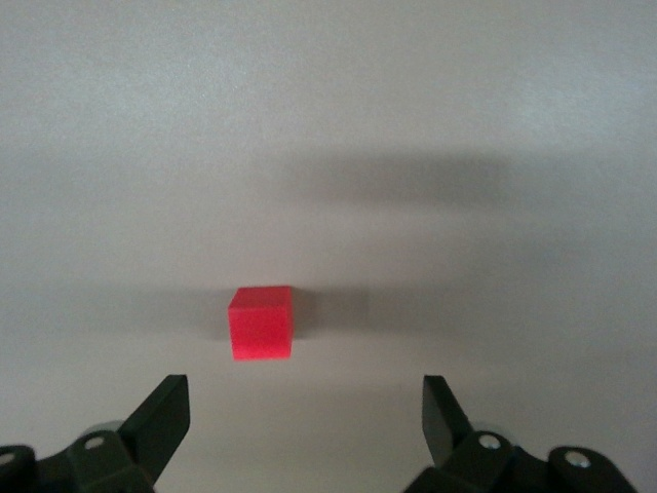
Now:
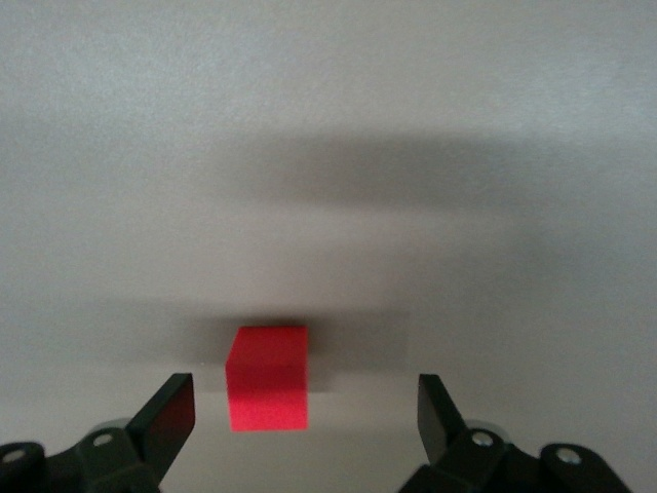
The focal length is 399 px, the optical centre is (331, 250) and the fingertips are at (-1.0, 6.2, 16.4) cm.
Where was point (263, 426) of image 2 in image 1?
[259, 356]
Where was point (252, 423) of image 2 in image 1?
[250, 354]
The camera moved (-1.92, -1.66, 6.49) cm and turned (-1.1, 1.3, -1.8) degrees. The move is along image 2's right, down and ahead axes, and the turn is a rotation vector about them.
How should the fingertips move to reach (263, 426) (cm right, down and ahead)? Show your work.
In image 1: (259, 356)
Lens distortion: small
Corrected for the turn = (259, 356) rotated by (1.1, -1.3, 1.8) degrees = (247, 346)
Parallax in y = 346 - 426 = -80 px
Pixels from centre = 346 - 250 = 96 px
Depth = (focal length * move down - pixels from centre * move ahead) / parallax = (399 * (-1.66) - 96 * 6.49) / (-80) = (-662.34 - 623.04) / (-80) = -1285.38 / (-80) = 16.1 cm
Right of the camera = (x - centre x) * depth / focal length = (263 - 331) * 16.1 / 399 = -2.7 cm
Down from the camera = (y - centre y) * depth / focal length = (426 - 250) * 16.1 / 399 = 7.1 cm
From the fingertips = (right, down, depth) - fingertips = (-2.7, 7.1, 16.1) - (-1.0, 6.2, 16.4) = (-1.7, 0.9, -0.3) cm
Would closing now pinch that exact spot? yes
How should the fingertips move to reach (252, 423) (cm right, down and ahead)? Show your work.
In image 1: (250, 354)
Lens distortion: small
Corrected for the turn = (250, 354) rotated by (1.1, -1.3, 1.8) degrees = (238, 344)
Parallax in y = 344 - 423 = -79 px
Pixels from centre = 344 - 250 = 94 px
Depth = (focal length * move down - pixels from centre * move ahead) / parallax = (399 * (-1.66) - 94 * 6.49) / (-79) = (-662.34 - 610.06) / (-79) = -1272.4 / (-79) = 16.1 cm
Right of the camera = (x - centre x) * depth / focal length = (252 - 331) * 16.1 / 399 = -3.2 cm
Down from the camera = (y - centre y) * depth / focal length = (423 - 250) * 16.1 / 399 = 7.0 cm
From the fingertips = (right, down, depth) - fingertips = (-3.2, 7.0, 16.1) - (-1.0, 6.2, 16.4) = (-2.2, 0.8, -0.3) cm
Would closing now pinch that exact spot? maybe
